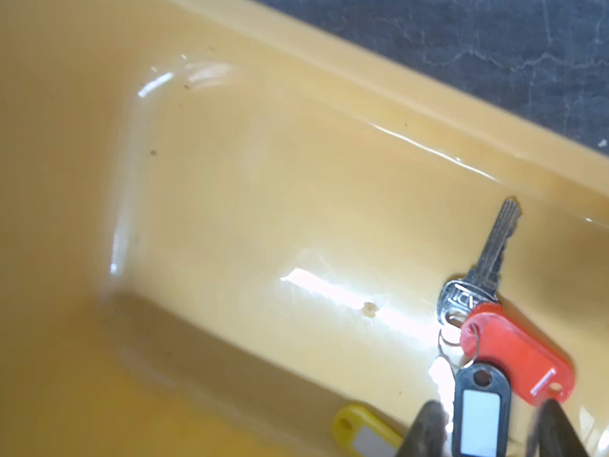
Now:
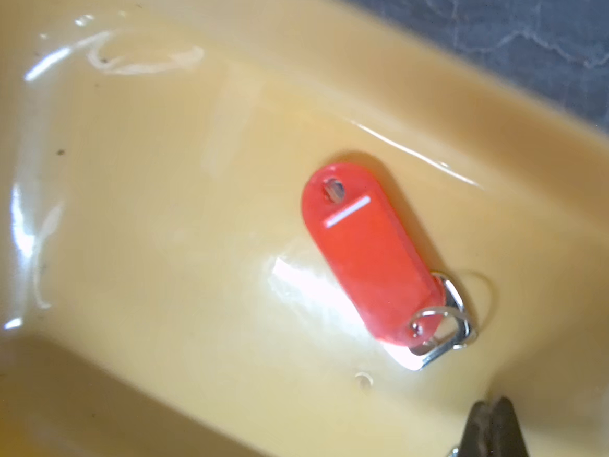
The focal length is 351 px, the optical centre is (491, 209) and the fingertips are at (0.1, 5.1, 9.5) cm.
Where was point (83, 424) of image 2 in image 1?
[159, 363]
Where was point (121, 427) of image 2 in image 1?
[188, 363]
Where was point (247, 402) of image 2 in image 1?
[284, 335]
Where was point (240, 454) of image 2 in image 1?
[278, 378]
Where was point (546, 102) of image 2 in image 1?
[488, 96]
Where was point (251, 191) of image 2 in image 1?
[288, 173]
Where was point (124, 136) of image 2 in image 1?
[198, 141]
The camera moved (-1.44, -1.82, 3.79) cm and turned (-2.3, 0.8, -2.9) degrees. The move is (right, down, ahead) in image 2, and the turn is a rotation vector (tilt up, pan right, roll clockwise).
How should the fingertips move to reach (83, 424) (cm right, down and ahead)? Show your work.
Match in image 1: (159, 363)
Lens distortion: small
With the camera's turn undone = (159, 363) rotated by (2.3, -0.8, 2.9) degrees = (148, 331)
Parallax in y = 331 - 424 = -93 px
Pixels from centre = 331 - 209 = 122 px
Depth = (focal length * move down - pixels from centre * move ahead) / parallax = (351 * (-1.82) - 122 * 3.79) / (-93) = (-638.82 - 462.38) / (-93) = -1101.2 / (-93) = 11.8 cm
Right of the camera ≈ -13.8 cm
Down from the camera ≈ 6.8 cm
From the fingertips = (right, down, depth) - fingertips = (-13.8, 6.8, 11.8) - (0.1, 5.1, 9.5) = (-13.9, 1.7, 2.3) cm
Would the fingertips close on that exact spot? no
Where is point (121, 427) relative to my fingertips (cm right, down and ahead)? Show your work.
Match in image 1: (188, 363)
Lens distortion: small
With the camera's turn undone = (188, 363) rotated by (2.3, -0.8, 2.9) degrees = (177, 333)
Parallax in y = 333 - 427 = -94 px
Pixels from centre = 333 - 209 = 124 px
Depth = (focal length * move down - pixels from centre * move ahead) / parallax = (351 * (-1.82) - 124 * 3.79) / (-94) = (-638.82 - 469.96) / (-94) = -1108.78 / (-94) = 11.8 cm
Right of the camera ≈ -12.5 cm
Down from the camera ≈ 6.9 cm
From the fingertips = (right, down, depth) - fingertips = (-12.5, 6.9, 11.8) - (0.1, 5.1, 9.5) = (-12.6, 1.8, 2.3) cm
Would the fingertips close on that exact spot? no
